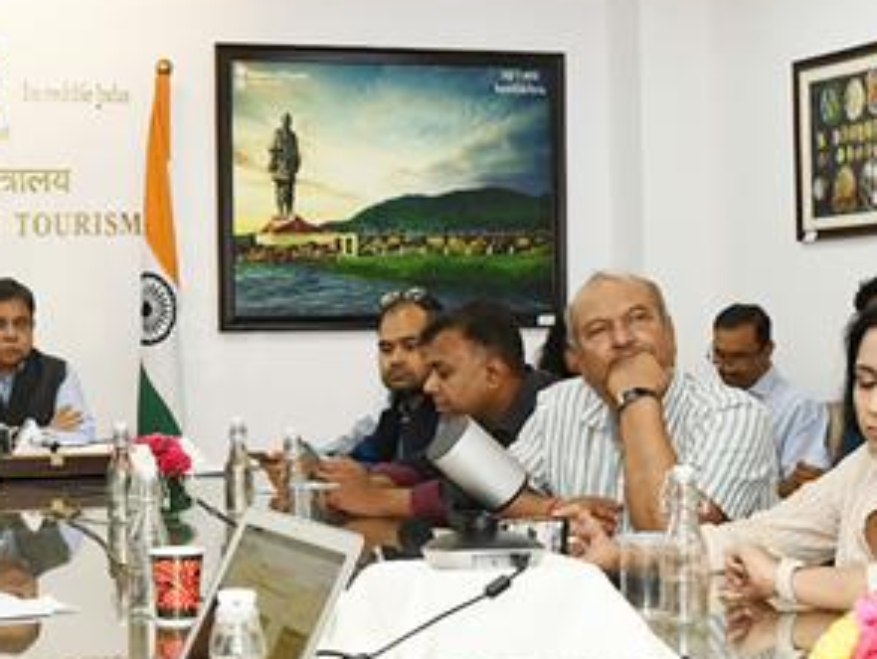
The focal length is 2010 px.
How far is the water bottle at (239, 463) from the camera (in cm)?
480.1
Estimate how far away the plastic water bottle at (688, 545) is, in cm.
286.1
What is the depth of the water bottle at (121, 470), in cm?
404.9
